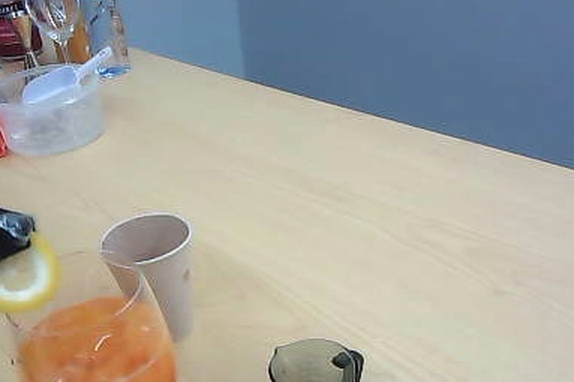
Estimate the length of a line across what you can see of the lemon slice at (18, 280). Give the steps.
Real size: about 2.7 cm
Opposite edges: (4, 261), (38, 308)
Size in pixels = sqrt((38 - 4)^2 + (308 - 261)^2) = 58 px
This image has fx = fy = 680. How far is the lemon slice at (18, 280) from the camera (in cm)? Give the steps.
Depth = focal length * real size / size in pixels = 680 * 2.7 / 58 = 31.7 cm
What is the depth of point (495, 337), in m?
0.54
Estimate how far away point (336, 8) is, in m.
2.08
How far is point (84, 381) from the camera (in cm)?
30.9
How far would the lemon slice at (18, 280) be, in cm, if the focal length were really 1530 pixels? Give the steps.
Depth = focal length * real size / size in pixels = 1530 * 2.7 / 58 = 71.2 cm
